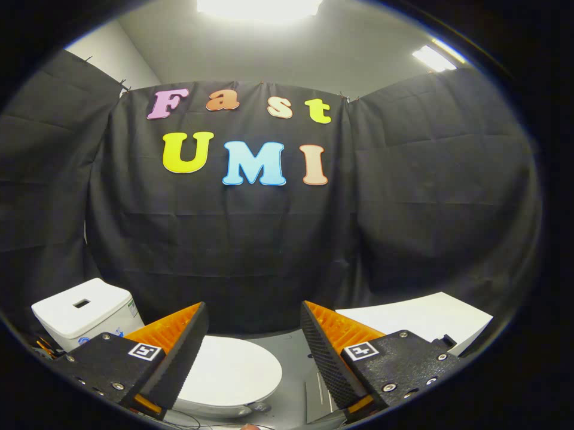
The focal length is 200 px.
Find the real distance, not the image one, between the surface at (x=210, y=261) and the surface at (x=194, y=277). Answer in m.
0.140 m
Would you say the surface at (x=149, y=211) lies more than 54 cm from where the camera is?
yes
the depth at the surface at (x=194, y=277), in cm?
93.1 cm
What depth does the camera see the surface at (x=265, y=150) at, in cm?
110.6 cm
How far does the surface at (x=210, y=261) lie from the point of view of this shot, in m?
0.960 m
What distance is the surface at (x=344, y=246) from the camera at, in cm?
115.7 cm
